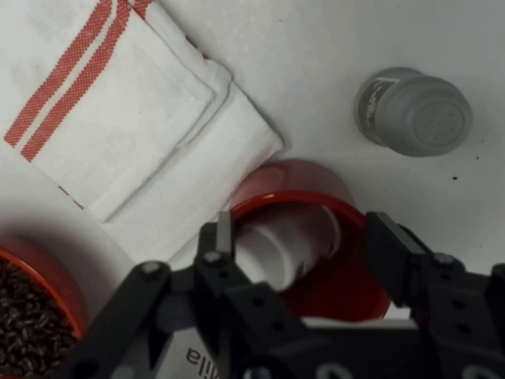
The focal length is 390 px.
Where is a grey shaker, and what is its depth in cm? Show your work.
Location: (422, 112)
Opposite edges: (400, 154), (426, 75)
Span in pixels = sqrt((426 - 400)^2 + (154 - 75)^2) = 83 px
Actual span ≈ 3.6 cm
Depth = focal length * actual span / span in pixels = 390 * 3.6 / 83 = 16.9 cm
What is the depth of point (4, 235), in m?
0.306
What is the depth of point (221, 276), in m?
0.115
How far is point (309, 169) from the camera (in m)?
0.226
